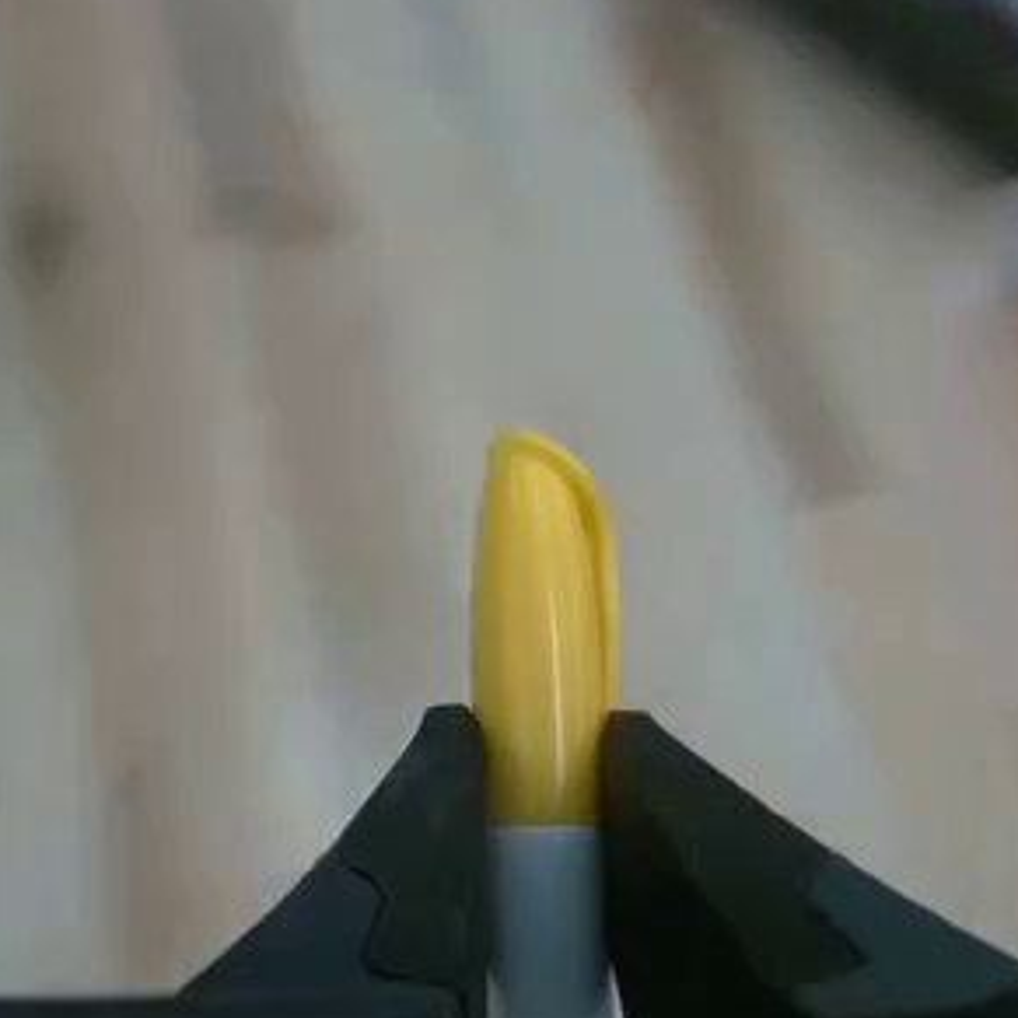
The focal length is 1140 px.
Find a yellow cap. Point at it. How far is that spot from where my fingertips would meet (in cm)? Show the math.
Where the fingertips would meet: pixel (542, 748), depth ≈ 10.9 cm
Yellow cap: pixel (547, 589), depth ≈ 10.2 cm
Forward = object depth − fingertip depth = 10.2 − 10.9 = -0.7 cm
Right of the fingertips ≈ 0.0 cm
Down from the fingertips ≈ -1.5 cm
Straight-line distance = √(forward² + right² + down²) = √((-0.7)² + 0.0² + (-1.5)²) = 1.7 cm
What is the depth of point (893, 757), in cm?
26.5
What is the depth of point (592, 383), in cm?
27.6
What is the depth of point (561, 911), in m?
0.094
